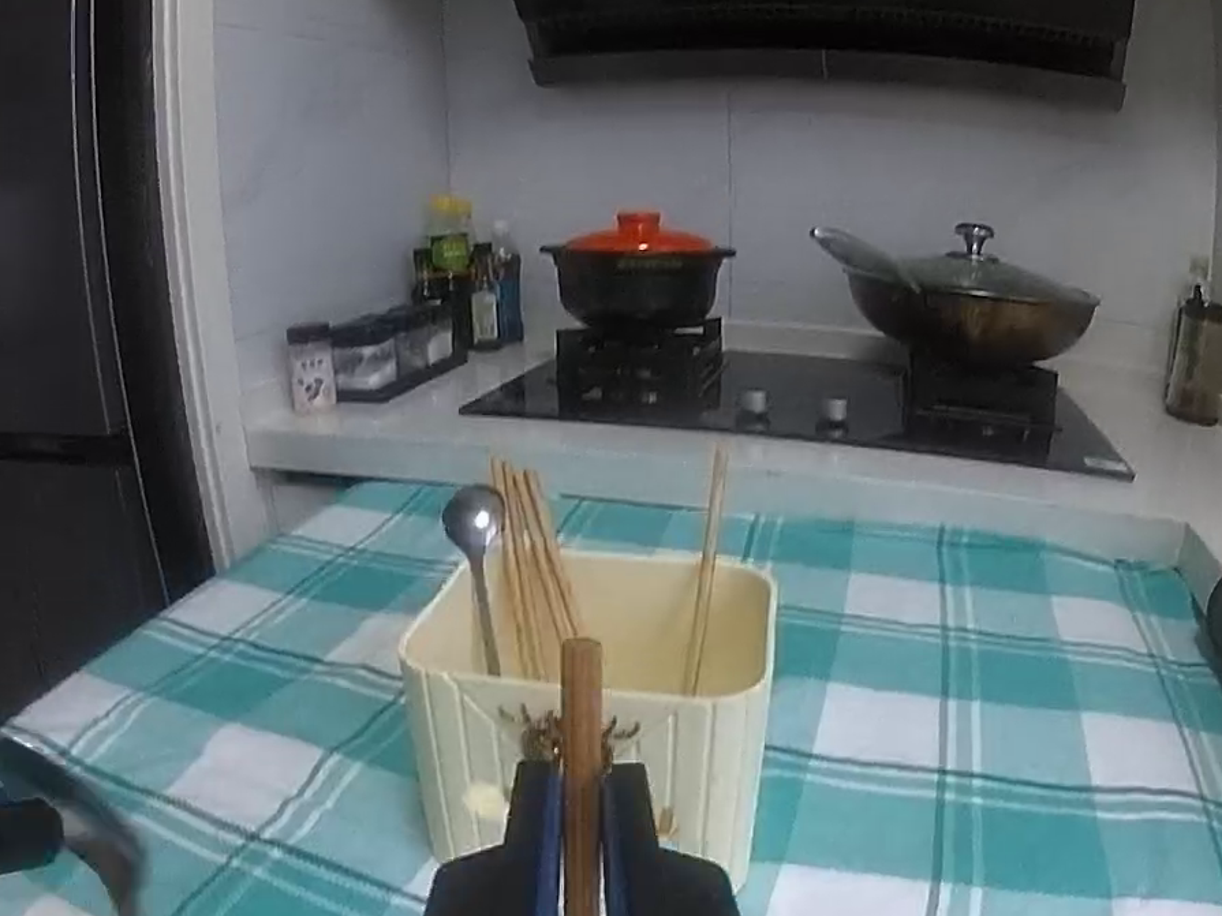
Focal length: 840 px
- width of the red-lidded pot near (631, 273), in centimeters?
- About 20.1cm, judging by the image.
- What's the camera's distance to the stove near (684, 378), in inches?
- 39.1in from the camera.
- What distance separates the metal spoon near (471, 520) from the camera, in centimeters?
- 44.0cm from the camera.
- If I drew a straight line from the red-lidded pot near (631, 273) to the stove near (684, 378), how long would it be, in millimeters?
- I get 143mm.
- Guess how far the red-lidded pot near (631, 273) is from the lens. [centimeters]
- Close to 95.3cm.
